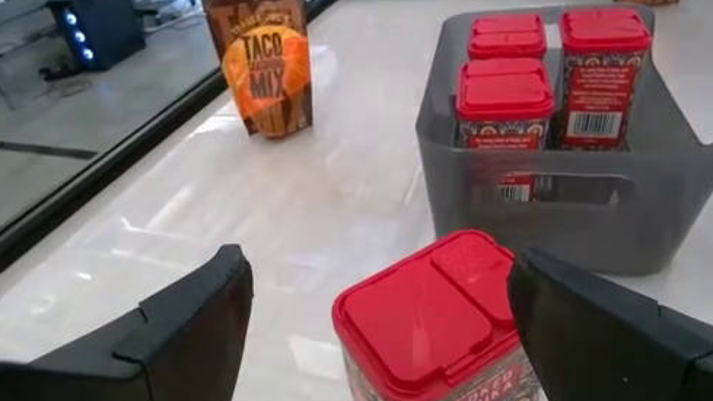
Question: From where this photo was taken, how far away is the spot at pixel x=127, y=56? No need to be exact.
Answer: 372cm or so.

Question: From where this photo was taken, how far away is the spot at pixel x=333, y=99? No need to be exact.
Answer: 46cm or so.

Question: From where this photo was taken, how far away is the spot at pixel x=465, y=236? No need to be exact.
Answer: 17cm or so.

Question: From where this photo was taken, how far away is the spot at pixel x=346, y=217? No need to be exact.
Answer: 31cm or so.

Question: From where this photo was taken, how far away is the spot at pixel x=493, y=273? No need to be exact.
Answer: 15cm or so.

